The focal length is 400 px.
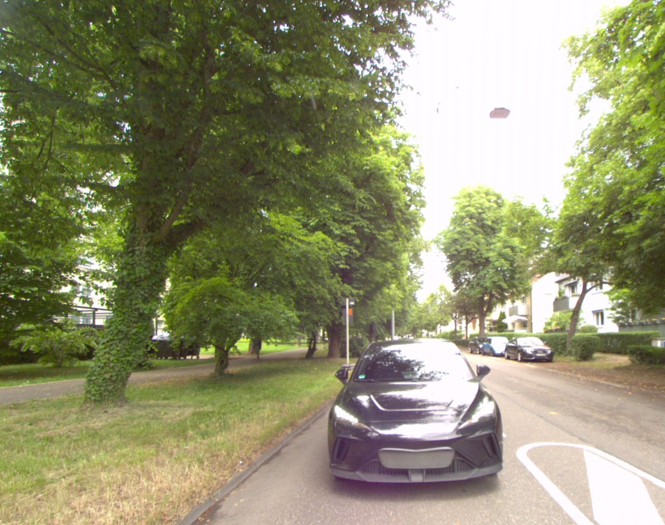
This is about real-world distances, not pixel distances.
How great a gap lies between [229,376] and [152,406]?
195 inches

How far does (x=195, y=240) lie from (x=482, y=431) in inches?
239

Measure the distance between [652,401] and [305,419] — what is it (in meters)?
7.83

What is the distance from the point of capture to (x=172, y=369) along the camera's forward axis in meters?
17.9

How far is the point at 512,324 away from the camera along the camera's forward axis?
50.0 m

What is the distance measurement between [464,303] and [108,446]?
45.2m

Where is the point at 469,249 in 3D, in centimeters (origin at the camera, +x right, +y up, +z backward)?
(1418, 141, -3943)

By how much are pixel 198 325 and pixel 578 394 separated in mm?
10001

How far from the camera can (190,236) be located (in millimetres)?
7443

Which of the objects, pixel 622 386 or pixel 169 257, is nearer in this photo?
pixel 169 257

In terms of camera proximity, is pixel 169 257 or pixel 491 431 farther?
pixel 169 257

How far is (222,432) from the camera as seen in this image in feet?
20.1

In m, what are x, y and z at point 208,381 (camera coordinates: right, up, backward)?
(-3.98, -3.98, -13.46)

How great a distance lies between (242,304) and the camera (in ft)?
37.0

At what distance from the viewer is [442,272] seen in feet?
131

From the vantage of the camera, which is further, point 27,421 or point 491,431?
point 27,421

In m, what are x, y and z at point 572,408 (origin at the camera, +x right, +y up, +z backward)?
(5.15, -3.06, -7.32)

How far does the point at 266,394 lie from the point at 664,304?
14815mm

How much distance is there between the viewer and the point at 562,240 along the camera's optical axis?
12.9 meters

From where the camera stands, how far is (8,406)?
356 inches

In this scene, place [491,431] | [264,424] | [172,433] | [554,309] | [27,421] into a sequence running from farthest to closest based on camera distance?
1. [554,309]
2. [27,421]
3. [264,424]
4. [172,433]
5. [491,431]

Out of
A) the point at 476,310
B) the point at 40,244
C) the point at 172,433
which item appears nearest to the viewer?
the point at 172,433

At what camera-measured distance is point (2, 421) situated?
7.55 m
